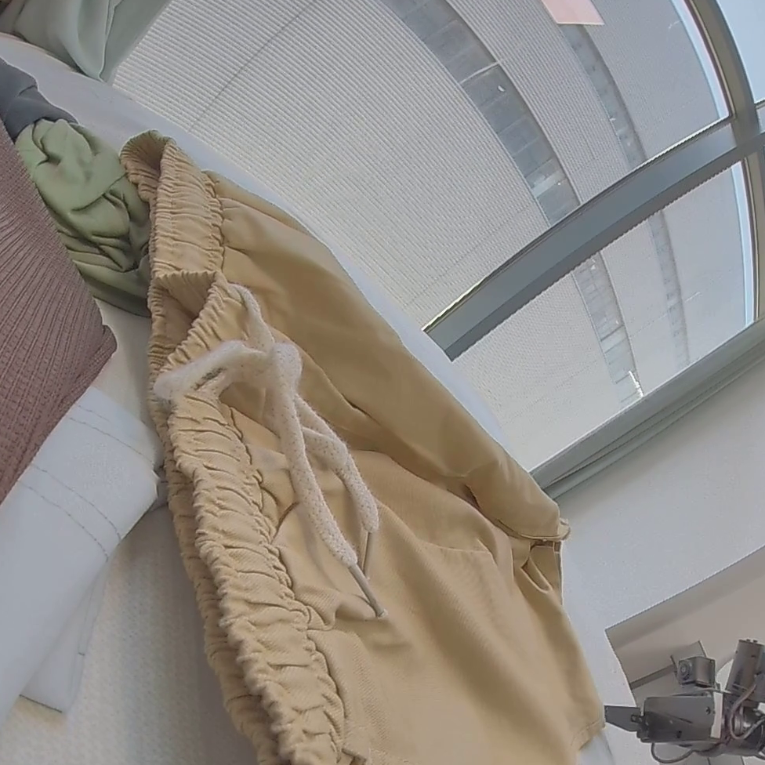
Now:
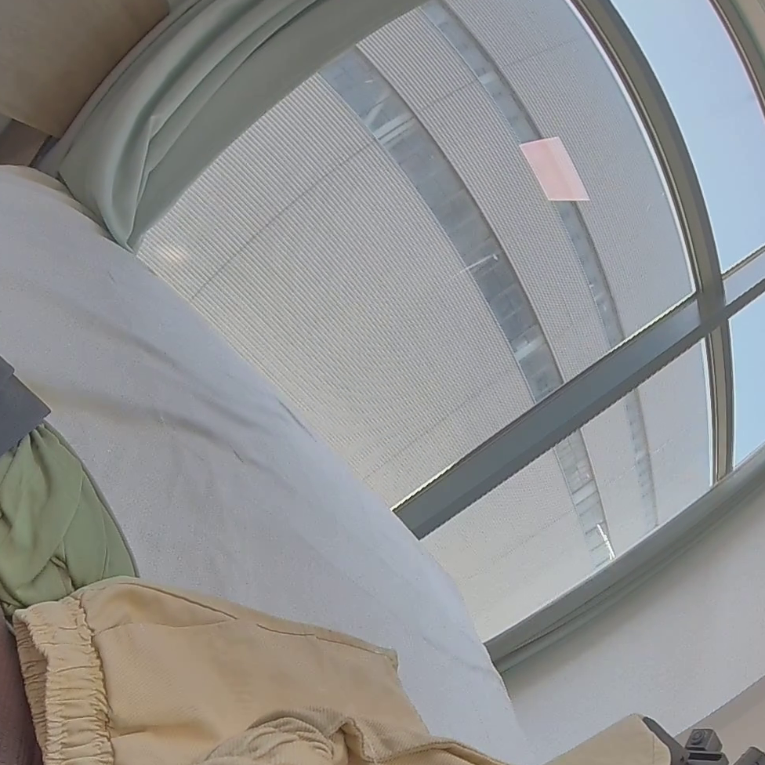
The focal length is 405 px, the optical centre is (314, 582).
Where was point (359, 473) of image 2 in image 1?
[381, 291]
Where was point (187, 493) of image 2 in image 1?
hidden
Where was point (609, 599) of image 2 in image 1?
[649, 430]
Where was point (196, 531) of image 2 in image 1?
hidden
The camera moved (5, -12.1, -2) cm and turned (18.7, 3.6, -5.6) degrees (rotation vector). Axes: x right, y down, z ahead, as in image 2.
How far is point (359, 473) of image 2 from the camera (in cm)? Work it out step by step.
In image 1: (381, 291)
Lens distortion: too large to triangulate
Estimated depth ≈ 140.0 cm
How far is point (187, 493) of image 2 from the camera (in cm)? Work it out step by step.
In image 1: hidden, so can't triangulate
Estimated depth ≈ 36.7 cm
